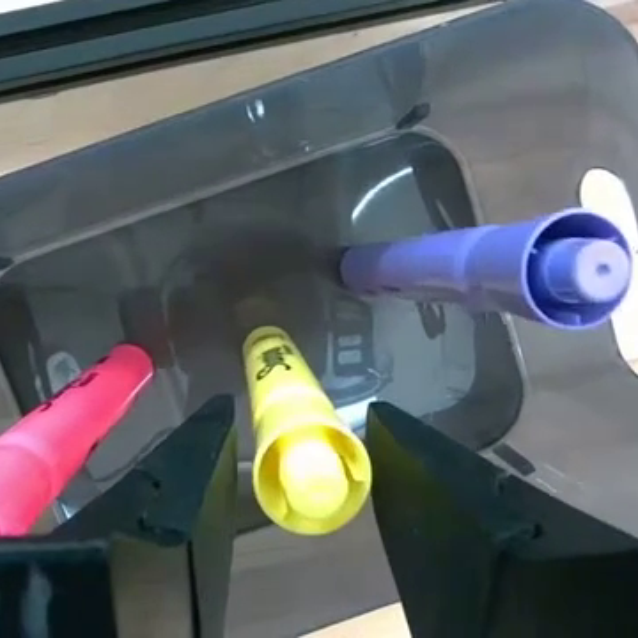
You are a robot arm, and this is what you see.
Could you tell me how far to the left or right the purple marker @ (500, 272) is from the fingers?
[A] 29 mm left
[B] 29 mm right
[B]

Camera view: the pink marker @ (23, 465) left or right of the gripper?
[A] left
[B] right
[A]

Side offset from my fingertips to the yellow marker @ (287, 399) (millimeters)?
5 mm left.

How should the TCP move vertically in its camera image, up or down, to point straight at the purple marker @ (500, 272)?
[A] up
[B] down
[A]

